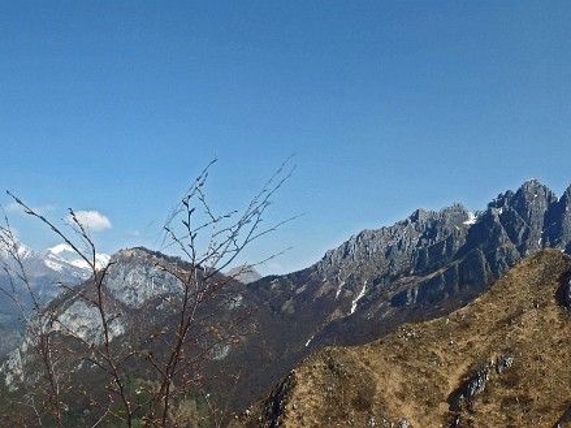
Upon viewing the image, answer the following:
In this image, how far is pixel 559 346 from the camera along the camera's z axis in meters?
61.9

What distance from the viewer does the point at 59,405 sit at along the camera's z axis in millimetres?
7477

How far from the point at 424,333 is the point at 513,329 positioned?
889 centimetres

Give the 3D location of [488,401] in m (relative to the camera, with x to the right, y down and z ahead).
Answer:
(17.35, 15.84, 55.27)

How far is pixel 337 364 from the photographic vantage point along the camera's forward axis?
5801cm

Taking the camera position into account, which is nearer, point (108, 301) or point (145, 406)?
point (145, 406)

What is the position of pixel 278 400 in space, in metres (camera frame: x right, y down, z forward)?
(-0.23, 15.45, 56.42)

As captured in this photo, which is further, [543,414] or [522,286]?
[522,286]

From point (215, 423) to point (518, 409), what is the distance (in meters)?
52.2

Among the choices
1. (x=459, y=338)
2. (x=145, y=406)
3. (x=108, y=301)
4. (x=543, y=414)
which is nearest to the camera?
(x=145, y=406)

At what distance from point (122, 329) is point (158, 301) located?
2.27ft

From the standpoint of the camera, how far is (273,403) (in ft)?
186

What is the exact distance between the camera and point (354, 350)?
60782 mm

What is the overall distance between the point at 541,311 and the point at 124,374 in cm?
6651

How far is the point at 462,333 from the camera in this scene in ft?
216

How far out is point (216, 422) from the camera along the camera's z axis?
27.1ft

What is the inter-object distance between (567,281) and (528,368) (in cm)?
1646

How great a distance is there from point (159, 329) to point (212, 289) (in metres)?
1.05

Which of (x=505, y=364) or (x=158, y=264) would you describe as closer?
(x=158, y=264)

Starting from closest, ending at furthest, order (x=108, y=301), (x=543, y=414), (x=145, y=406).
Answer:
(x=145, y=406) → (x=108, y=301) → (x=543, y=414)

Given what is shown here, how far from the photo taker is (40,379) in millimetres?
9065

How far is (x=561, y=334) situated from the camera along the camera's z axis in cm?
6376

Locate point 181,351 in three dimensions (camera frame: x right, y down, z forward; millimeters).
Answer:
(-1158, 1601, 8025)
